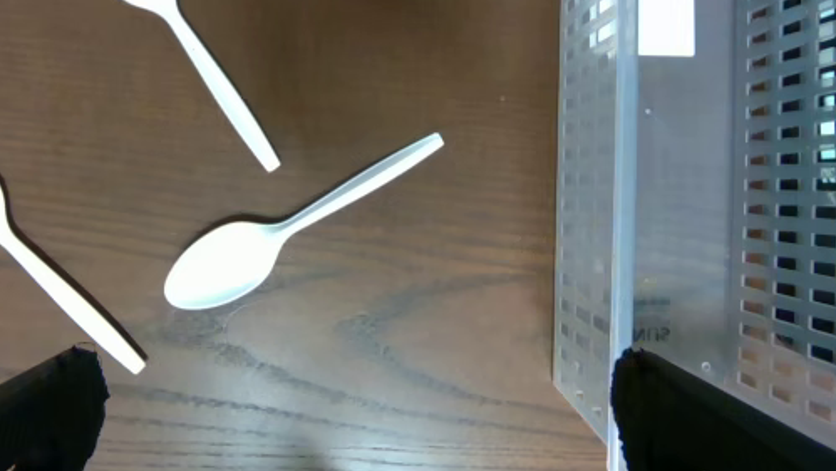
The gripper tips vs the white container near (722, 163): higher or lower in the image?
Lower
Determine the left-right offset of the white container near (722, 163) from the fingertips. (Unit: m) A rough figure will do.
0.21 m right
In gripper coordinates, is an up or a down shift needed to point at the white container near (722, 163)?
Down
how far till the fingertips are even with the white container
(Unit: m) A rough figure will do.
About 0.22 m
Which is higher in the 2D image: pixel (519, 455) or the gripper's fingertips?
The gripper's fingertips
